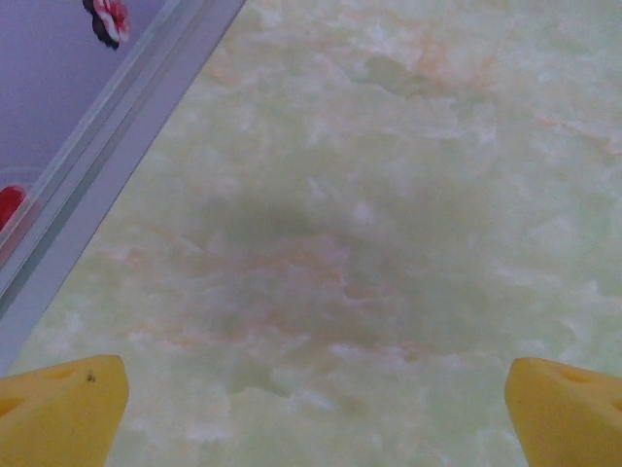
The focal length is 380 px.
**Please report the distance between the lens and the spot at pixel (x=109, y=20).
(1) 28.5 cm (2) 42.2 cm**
1

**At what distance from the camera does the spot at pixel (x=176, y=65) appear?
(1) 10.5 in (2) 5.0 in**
1

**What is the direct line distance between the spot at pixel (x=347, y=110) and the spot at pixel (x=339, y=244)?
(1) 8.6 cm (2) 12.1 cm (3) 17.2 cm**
1

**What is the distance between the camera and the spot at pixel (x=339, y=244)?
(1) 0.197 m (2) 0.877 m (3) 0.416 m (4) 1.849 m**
1

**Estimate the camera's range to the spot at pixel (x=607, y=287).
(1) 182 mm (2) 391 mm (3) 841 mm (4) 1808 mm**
1

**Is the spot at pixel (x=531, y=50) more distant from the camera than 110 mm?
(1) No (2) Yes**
2

